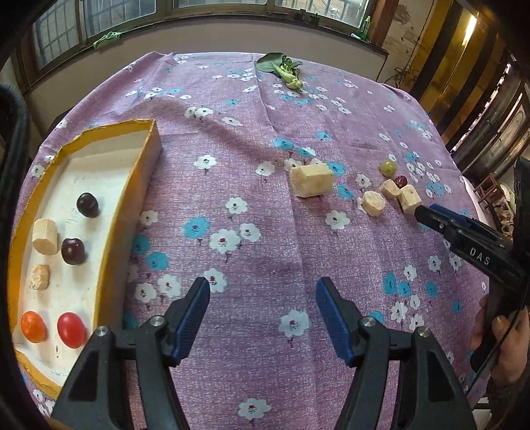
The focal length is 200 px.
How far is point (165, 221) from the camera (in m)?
0.179
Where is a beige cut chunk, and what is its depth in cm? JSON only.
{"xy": [313, 179], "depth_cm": 18.7}
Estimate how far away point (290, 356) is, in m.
0.139
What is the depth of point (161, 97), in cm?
24.9
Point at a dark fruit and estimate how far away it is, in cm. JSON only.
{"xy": [87, 205], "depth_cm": 15.3}
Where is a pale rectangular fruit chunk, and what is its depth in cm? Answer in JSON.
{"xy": [409, 199], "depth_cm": 20.7}
